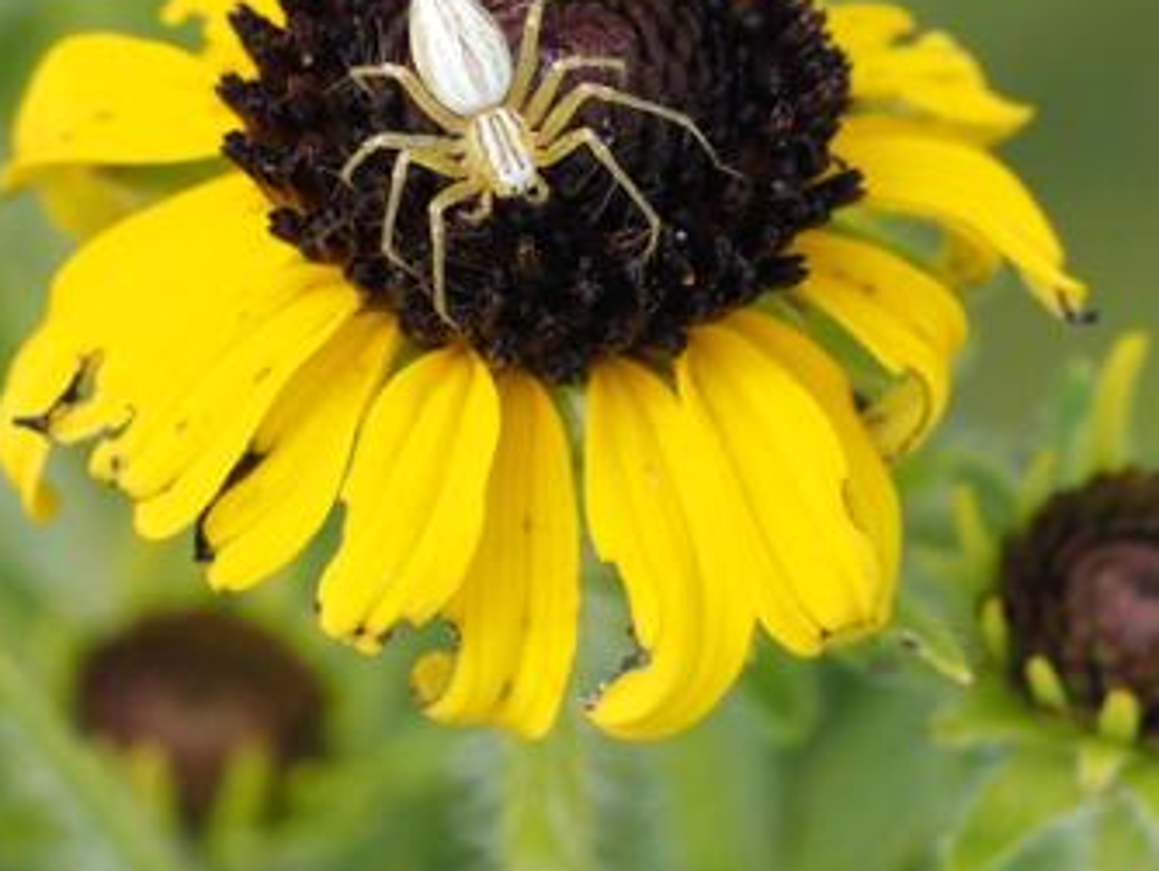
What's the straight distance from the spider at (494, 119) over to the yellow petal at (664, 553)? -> 0.013 metres
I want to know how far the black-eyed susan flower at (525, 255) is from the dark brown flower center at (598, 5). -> 0.008 metres
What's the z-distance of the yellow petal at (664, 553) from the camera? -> 0.134 metres
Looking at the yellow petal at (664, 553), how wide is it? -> 0.004 metres
